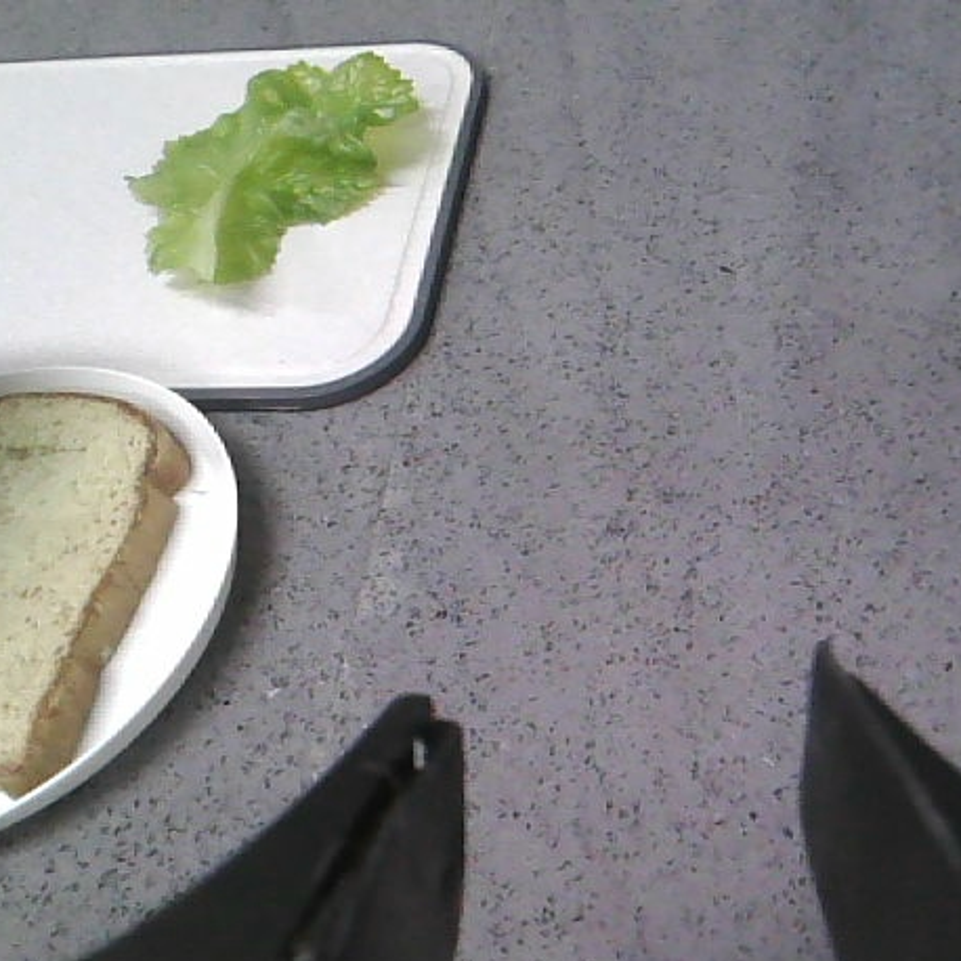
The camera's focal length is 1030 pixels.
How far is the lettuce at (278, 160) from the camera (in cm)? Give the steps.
True size ≈ 14.0 cm
Opposite edges: (148, 253), (401, 74)
Size in pixels = √((401 − 148)² + (253 − 74)²) = 310 px
Depth = focal length × true size ÷ size in pixels = 1030 × 14.0 ÷ 310 = 46.5 cm
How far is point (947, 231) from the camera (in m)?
0.424
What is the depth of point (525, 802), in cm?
29.5
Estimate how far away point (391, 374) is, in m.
0.400
